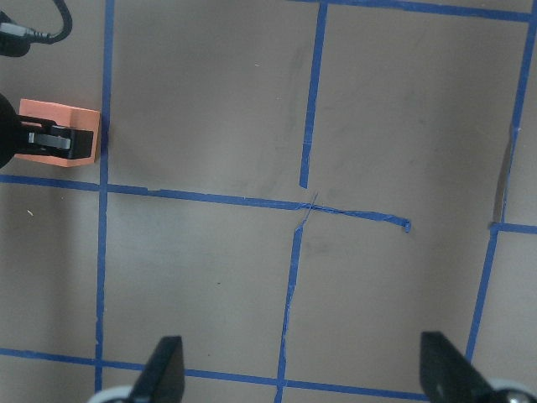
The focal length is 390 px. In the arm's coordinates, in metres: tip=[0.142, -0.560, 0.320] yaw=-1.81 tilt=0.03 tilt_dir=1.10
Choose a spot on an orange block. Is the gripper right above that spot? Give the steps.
Orange block: at (85, 119)
Going straight down, the gripper lands at: (289, 221)
Error right in the picture ~ -0.225 m
Error up in the picture ~ 0.124 m
Picture right, in the arm's axes = (cos(yaw), sin(yaw)) = (cos(-1.81), sin(-1.81)) = (-0.237, -0.972)
Picture up, in the arm's axes = (-sin(yaw), cos(yaw)) = (0.972, -0.237)
Move = error right * picture right + error up * picture up = -0.225 * (-0.237, -0.972) + 0.124 * (0.972, -0.237) = (0.174, 0.189) m
Goal = tip + move = (0.142, -0.560) + (0.174, 0.189) = (0.316, -0.371) m
Length of the move = sqrt(0.174**2 + 0.189**2) = 0.257 m
Lined up (within 0.02 m)? 0.257 >= 0.02, so no
